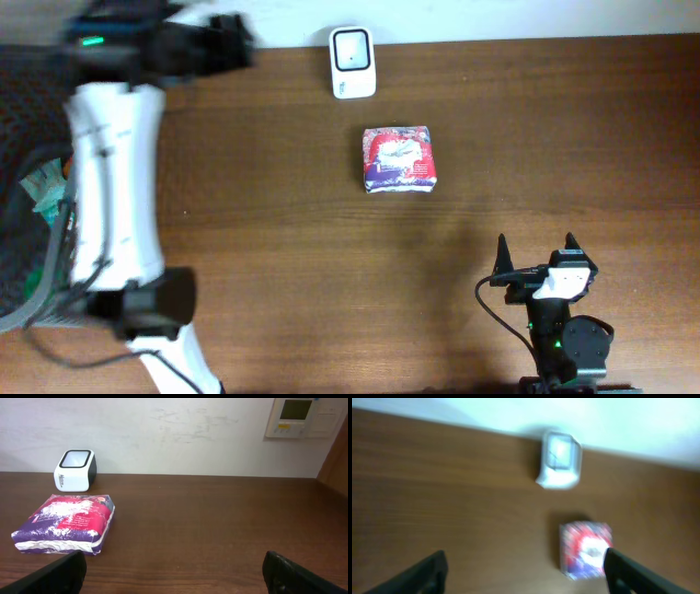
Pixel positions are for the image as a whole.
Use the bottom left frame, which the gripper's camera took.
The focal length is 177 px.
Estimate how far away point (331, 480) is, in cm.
57.4
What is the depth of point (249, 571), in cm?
28.6
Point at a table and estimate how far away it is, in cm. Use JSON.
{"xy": [217, 523], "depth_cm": 39.2}
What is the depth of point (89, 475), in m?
0.500
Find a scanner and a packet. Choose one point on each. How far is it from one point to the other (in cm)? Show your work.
Scanner: at (75, 470), depth ≈ 47.4 cm
Packet: at (66, 524), depth ≈ 28.5 cm
Offset across the image ≈ 14.6 cm
Depth offset = 47.4 − 28.5 = 18.9 cm
Total distance = √(offset across the image² + depth offset²) = √(14.6² + 18.9²) = 23.9 cm
